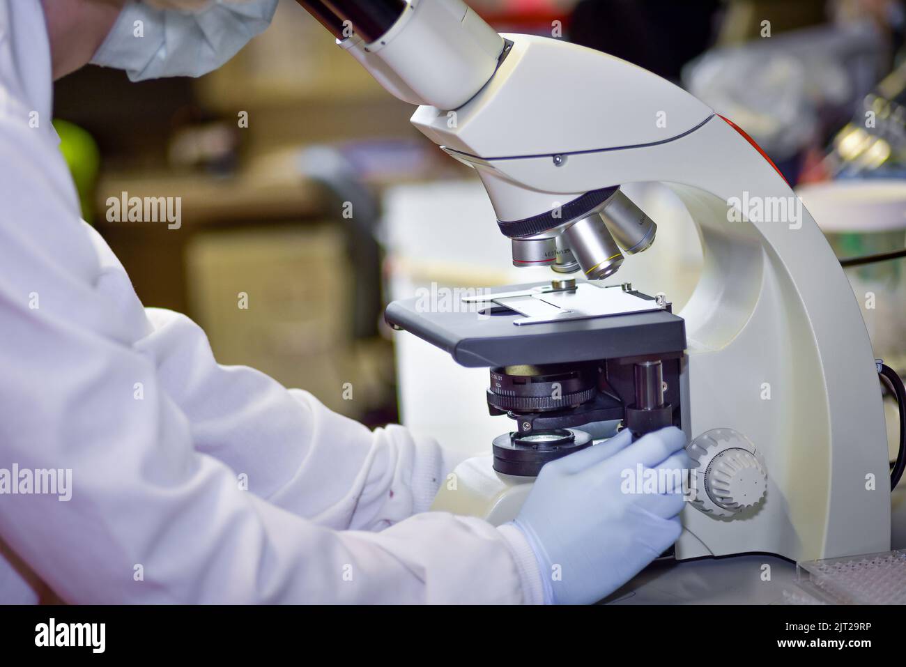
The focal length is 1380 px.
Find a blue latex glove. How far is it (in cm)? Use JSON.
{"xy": [603, 515], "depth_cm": 87.2}
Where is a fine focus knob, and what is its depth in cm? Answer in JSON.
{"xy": [727, 473], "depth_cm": 88.3}
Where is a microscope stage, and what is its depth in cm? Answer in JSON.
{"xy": [542, 323], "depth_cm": 90.5}
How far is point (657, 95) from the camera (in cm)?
87.1
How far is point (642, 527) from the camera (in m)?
0.876
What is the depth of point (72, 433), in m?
0.753
